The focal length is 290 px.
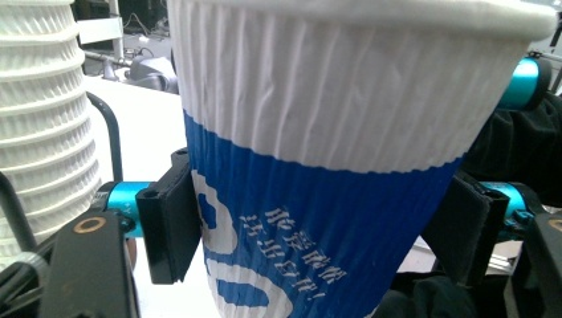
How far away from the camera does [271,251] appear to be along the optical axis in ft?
0.225

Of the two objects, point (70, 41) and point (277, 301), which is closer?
point (277, 301)

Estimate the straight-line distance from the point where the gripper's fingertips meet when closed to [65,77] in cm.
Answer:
12.8

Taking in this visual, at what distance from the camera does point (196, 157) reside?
0.070m

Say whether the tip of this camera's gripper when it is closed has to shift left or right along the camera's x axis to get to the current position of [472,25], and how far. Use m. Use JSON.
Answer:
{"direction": "right", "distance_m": 0.018}

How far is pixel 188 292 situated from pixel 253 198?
196 millimetres

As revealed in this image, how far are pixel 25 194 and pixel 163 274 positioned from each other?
0.384 feet

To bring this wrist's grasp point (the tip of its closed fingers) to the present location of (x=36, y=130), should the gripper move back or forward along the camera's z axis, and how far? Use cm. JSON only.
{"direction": "forward", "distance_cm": 2.2}

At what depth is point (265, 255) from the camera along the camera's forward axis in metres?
0.070

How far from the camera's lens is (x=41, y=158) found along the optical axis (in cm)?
14.2

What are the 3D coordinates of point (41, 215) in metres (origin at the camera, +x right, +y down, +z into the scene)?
(-0.128, 0.030, 0.152)

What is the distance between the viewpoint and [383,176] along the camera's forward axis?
5.6 cm

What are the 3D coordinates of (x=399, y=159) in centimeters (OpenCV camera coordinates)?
(2.3, 0.0, 5.5)

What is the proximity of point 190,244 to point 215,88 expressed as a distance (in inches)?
1.93

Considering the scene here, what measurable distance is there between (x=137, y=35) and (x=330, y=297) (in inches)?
143.94

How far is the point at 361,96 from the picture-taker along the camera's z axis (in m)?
0.047

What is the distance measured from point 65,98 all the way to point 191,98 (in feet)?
0.396

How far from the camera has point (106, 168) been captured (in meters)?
0.324

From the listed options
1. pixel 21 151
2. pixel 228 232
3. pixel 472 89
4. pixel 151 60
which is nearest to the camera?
pixel 472 89

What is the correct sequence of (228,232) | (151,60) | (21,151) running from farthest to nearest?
1. (151,60)
2. (21,151)
3. (228,232)

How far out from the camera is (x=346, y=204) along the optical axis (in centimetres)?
5.9

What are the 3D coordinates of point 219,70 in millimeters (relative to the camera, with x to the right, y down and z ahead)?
(-11, -16, 52)

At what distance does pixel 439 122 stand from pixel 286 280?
50 mm

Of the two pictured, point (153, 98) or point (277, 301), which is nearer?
point (277, 301)

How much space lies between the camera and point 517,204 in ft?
0.250

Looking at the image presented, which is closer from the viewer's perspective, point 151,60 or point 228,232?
point 228,232

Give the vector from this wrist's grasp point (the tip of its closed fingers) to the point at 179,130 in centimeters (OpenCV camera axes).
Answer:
(-16.2, -5.0, 31.8)
